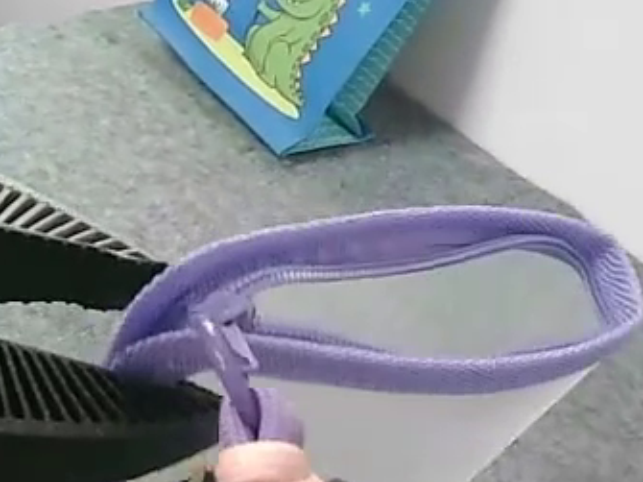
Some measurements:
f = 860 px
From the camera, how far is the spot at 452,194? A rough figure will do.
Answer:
approx. 60 centimeters
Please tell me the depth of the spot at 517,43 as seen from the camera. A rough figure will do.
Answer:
approx. 61 centimeters
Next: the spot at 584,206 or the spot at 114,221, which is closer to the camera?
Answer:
the spot at 114,221
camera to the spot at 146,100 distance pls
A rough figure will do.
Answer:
approx. 63 centimeters
